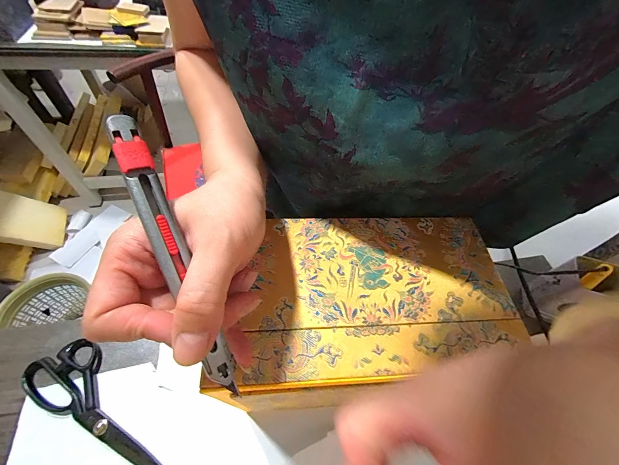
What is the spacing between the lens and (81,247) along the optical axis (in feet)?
4.081

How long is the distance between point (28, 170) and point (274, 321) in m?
1.721

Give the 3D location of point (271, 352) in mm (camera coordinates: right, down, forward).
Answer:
(-24, 77, 183)

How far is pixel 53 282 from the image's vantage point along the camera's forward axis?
3.013ft

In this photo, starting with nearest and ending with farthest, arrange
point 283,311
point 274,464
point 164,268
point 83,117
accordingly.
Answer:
point 164,268 < point 283,311 < point 274,464 < point 83,117

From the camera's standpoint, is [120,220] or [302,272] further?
[120,220]

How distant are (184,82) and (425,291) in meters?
0.303

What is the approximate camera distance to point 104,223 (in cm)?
134.8

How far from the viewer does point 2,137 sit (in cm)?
122.7

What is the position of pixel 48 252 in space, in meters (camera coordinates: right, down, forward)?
(-1.143, 0.087, 1.240)

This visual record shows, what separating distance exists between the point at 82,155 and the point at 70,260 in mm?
477

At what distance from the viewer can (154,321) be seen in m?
0.133

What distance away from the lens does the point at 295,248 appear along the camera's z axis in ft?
0.745

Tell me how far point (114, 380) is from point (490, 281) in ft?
1.552

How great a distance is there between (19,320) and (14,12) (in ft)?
3.142

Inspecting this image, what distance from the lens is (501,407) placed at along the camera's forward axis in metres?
0.089

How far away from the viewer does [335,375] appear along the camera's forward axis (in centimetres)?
18.0

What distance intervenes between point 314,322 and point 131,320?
110 mm

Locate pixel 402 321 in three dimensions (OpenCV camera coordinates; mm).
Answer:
(66, 63, 202)

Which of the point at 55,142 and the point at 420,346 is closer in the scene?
the point at 420,346

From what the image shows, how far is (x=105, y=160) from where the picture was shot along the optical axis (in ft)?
4.125

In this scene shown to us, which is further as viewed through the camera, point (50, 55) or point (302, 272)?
point (50, 55)

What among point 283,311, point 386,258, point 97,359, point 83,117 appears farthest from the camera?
point 83,117
